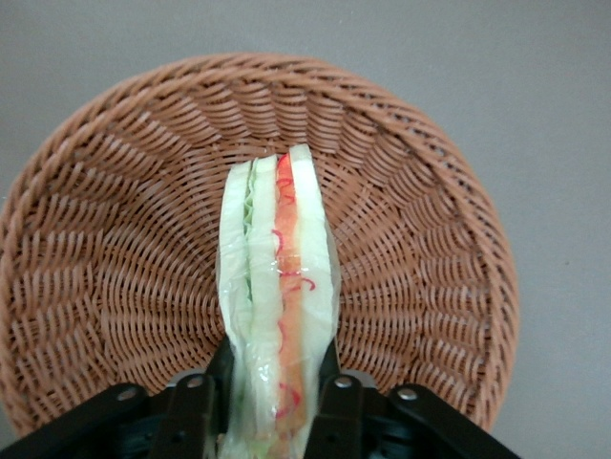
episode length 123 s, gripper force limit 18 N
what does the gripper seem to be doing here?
It seems to be picking up or placing a wrapped sandwich at the basket.
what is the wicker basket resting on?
a plain grey surface
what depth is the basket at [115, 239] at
23.8 cm.
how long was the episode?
123 s
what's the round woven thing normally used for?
It's normally used for holding or carrying items such as food.
